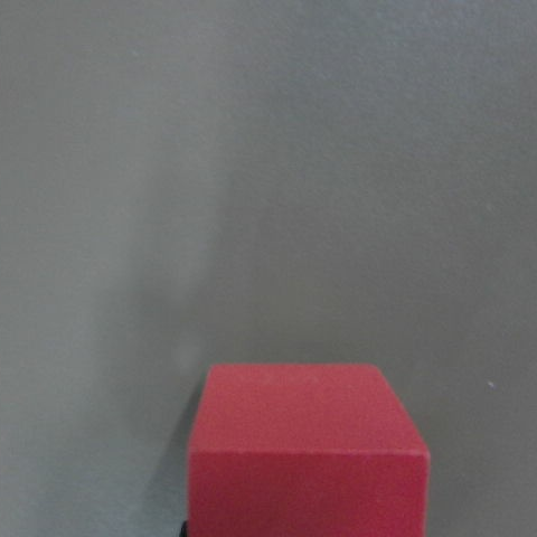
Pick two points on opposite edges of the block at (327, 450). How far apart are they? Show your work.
Physical size ~ 5.0 cm
Edge pixels: (189, 450), (427, 450)
Size in pixels = 427 - 189 = 238 px
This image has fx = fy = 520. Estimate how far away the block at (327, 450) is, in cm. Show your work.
Depth = focal length * physical size / size in pixels = 520 * 5.0 / 238 = 10.9 cm
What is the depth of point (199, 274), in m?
0.169
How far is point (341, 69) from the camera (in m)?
0.157
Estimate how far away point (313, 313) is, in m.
0.169
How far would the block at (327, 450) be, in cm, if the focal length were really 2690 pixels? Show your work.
Depth = focal length * physical size / size in pixels = 2690 * 5.0 / 238 = 56.5 cm
